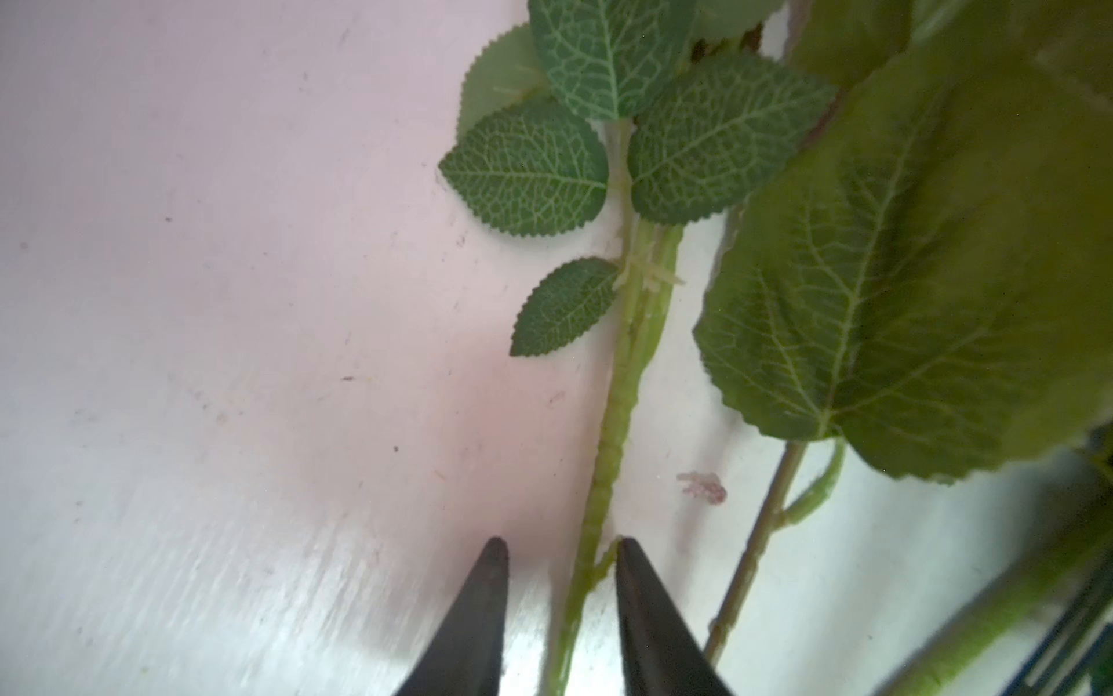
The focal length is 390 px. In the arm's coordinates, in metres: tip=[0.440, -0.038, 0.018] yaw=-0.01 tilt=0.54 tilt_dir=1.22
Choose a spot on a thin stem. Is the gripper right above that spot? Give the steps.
Thin stem: pixel (1018, 590)
Where the gripper would land: (551, 553)
Gap right in the image ≈ 0.150 m
Gap up in the image ≈ -0.023 m
Image right, in the arm's axes = (cos(yaw), sin(yaw)) = (cos(-0.01), sin(-0.01)) = (1.000, -0.010)
Image up, in the arm's axes = (-sin(yaw), cos(yaw)) = (0.010, 1.000)
Move = gap right × image right + gap up × image up = 0.150 × (1.000, -0.010) + (-0.023) × (0.010, 1.000) = (0.150, -0.025) m
Target = tip + move = (0.440, -0.038) + (0.150, -0.025) = (0.590, -0.063) m
Distance to move = √(0.150² + (-0.025)²) = 0.152 m
Lined up (within 0.02 m)? 0.152 ≥ 0.02, so no
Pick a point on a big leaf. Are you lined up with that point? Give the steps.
Big leaf: pixel (906, 322)
Where the gripper would land: (551, 553)
Gap right in the image ≈ 0.060 m
Gap up in the image ≈ 0.053 m
Image right, in the arm's axes = (cos(yaw), sin(yaw)) = (cos(-0.01), sin(-0.01)) = (1.000, -0.010)
Image up, in the arm's axes = (-sin(yaw), cos(yaw)) = (0.010, 1.000)
Move = gap right × image right + gap up × image up = 0.060 × (1.000, -0.010) + 0.053 × (0.010, 1.000) = (0.061, 0.052) m
Target = tip + move = (0.440, -0.038) + (0.061, 0.052) = (0.501, 0.014) m
Distance to move = √(0.061² + 0.052²) = 0.080 m
Lined up (within 0.02 m)? 0.080 ≥ 0.02, so no
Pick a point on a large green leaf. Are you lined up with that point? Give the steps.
Large green leaf: pixel (523, 167)
Where the gripper would land: (551, 553)
Gap right in the image ≈ -0.010 m
Gap up in the image ≈ 0.085 m
Image right, in the arm's axes = (cos(yaw), sin(yaw)) = (cos(-0.01), sin(-0.01)) = (1.000, -0.010)
Image up, in the arm's axes = (-sin(yaw), cos(yaw)) = (0.010, 1.000)
Move = gap right × image right + gap up × image up = -0.010 × (1.000, -0.010) + 0.085 × (0.010, 1.000) = (-0.009, 0.085) m
Target = tip + move = (0.440, -0.038) + (-0.009, 0.085) = (0.431, 0.047) m
Distance to move = √((-0.009)² + 0.085²) = 0.085 m
Lined up (within 0.02 m)? 0.085 ≥ 0.02, so no
